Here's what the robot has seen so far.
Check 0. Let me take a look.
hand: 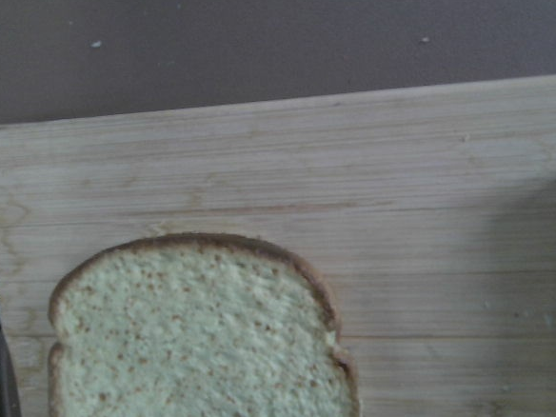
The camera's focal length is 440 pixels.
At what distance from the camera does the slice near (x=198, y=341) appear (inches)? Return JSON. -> {"estimate_in": 6.0}
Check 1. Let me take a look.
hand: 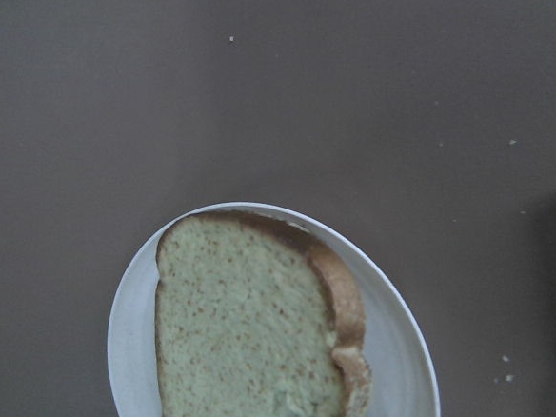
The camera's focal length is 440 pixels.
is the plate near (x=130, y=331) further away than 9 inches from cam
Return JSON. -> {"estimate": true}
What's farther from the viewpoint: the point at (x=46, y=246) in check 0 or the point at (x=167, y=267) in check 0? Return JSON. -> {"estimate": "point at (x=46, y=246) in check 0"}
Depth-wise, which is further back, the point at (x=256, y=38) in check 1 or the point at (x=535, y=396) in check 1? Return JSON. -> {"estimate": "point at (x=256, y=38) in check 1"}
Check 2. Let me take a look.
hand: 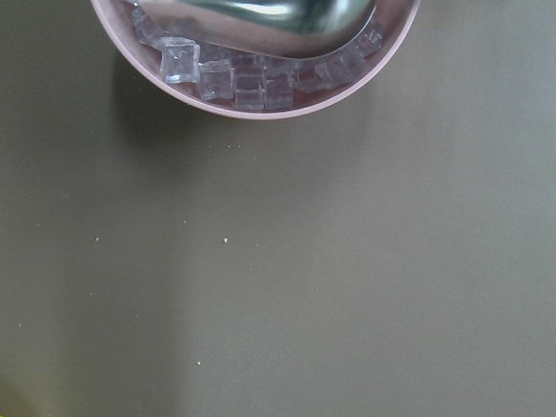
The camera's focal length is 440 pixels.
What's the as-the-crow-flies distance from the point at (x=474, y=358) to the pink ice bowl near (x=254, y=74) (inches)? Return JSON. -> {"estimate_in": 11.5}
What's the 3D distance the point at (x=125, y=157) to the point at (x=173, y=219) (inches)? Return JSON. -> {"estimate_in": 2.4}
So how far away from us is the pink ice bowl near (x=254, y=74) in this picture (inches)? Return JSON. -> {"estimate_in": 11.7}
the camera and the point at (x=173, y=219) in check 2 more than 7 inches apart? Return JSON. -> {"estimate": true}
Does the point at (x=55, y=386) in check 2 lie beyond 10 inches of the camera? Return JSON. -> {"estimate": true}
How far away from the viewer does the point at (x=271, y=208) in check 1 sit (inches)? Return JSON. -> {"estimate_in": 9.9}
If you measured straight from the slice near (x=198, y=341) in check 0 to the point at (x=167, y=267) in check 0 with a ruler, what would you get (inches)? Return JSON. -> {"estimate_in": 1.1}
